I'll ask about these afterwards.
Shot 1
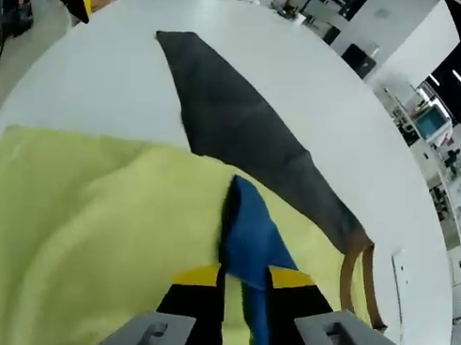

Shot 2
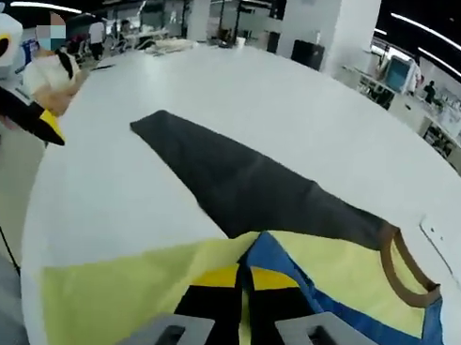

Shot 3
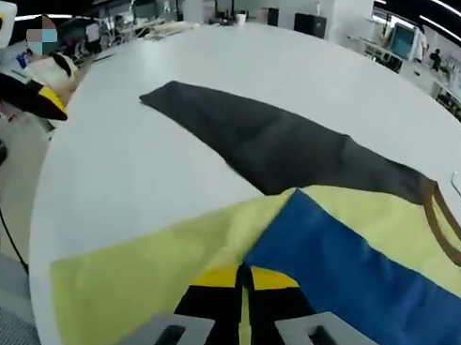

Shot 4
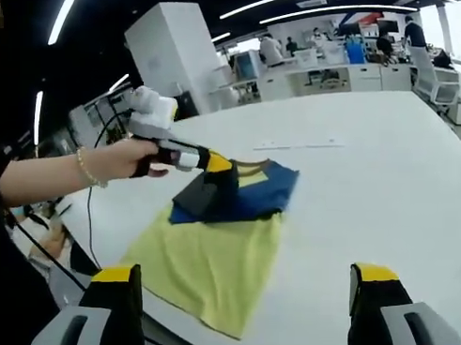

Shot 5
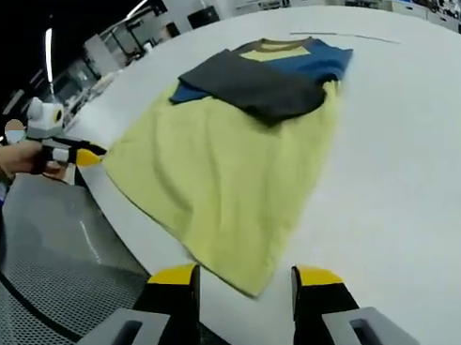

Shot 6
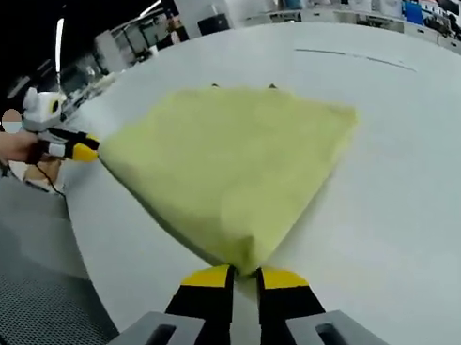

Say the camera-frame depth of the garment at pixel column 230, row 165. 171 mm
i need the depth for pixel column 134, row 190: 208 mm
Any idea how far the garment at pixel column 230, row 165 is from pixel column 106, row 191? 187 mm
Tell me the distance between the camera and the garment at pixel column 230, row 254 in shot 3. 127 mm
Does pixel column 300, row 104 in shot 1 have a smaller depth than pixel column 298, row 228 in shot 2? no
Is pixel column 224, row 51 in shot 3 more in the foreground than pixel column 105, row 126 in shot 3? no
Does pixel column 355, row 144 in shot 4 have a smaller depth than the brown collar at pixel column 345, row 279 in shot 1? no
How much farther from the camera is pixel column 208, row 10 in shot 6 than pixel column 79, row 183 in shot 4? 1958 mm
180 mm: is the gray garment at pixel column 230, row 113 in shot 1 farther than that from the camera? yes
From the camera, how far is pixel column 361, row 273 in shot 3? 113 mm
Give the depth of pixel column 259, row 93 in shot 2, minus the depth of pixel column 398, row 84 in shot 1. -1292 mm
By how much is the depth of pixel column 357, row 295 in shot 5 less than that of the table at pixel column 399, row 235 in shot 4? 138 mm
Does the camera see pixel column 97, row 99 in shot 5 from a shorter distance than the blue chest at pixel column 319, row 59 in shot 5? no
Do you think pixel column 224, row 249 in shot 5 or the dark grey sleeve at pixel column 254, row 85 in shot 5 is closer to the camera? pixel column 224, row 249 in shot 5
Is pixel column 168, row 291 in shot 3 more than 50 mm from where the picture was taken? yes
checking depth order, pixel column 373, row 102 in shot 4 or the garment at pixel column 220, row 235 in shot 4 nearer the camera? the garment at pixel column 220, row 235 in shot 4
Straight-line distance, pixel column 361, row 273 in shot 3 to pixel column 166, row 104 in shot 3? 326 mm
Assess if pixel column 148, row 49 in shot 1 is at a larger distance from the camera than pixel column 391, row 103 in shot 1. no
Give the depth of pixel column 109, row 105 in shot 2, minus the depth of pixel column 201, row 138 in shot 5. 174 mm
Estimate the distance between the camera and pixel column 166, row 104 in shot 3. 292 mm
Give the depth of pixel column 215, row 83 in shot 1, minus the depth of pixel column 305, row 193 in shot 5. 102 mm
